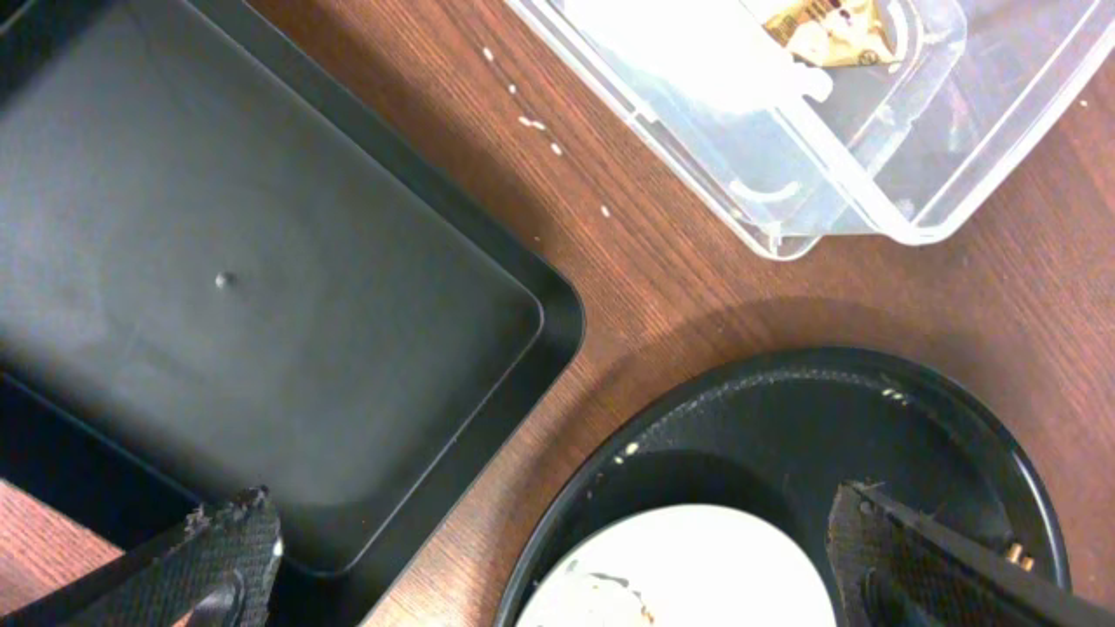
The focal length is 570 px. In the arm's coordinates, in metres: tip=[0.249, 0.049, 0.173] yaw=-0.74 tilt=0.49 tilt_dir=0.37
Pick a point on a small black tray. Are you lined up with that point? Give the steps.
Small black tray: at (284, 324)
Where the gripper would land: (467, 376)
Gap right in the image ≈ -0.082 m
Gap up in the image ≈ 0.024 m
Image right, in the arm's axes = (cos(yaw), sin(yaw)) = (cos(-0.74), sin(-0.74)) = (0.738, -0.674)
Image up, in the arm's axes = (-sin(yaw), cos(yaw)) = (0.674, 0.738)
Move = gap right × image right + gap up × image up = -0.082 × (0.738, -0.674) + 0.024 × (0.674, 0.738) = (-0.044, 0.073) m
Goal = tip + move = (0.249, 0.049) + (-0.044, 0.073) = (0.205, 0.122) m
Distance to move = √((-0.044)² + 0.073²) = 0.085 m
Lined up (within 0.02 m)? 0.085 ≥ 0.02, so no
